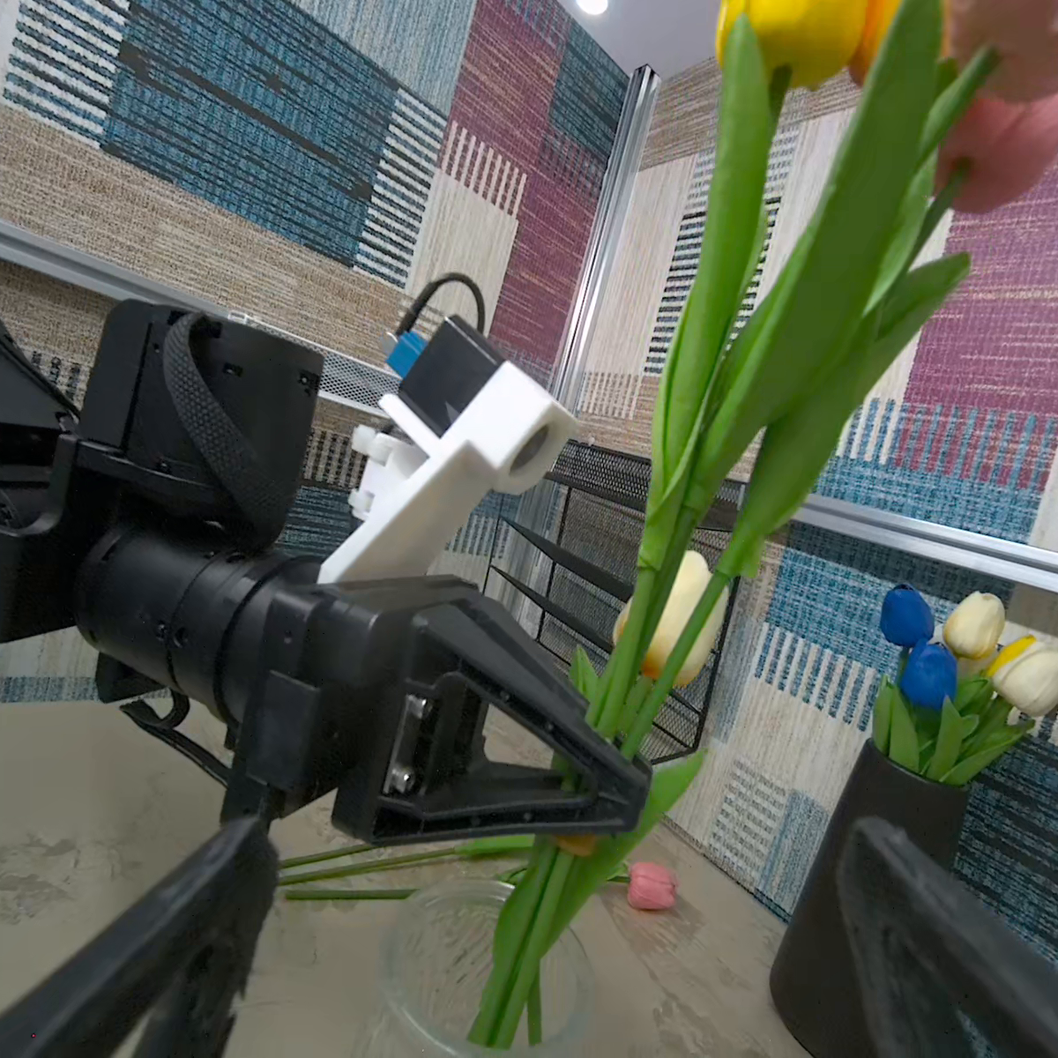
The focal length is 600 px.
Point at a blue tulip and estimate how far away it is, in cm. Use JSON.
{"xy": [928, 677], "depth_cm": 40.8}
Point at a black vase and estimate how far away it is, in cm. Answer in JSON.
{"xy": [816, 989], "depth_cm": 44.5}
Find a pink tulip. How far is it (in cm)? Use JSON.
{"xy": [651, 890], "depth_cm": 53.4}
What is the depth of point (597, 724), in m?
0.177
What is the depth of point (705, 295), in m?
0.158
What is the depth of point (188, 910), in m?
0.075
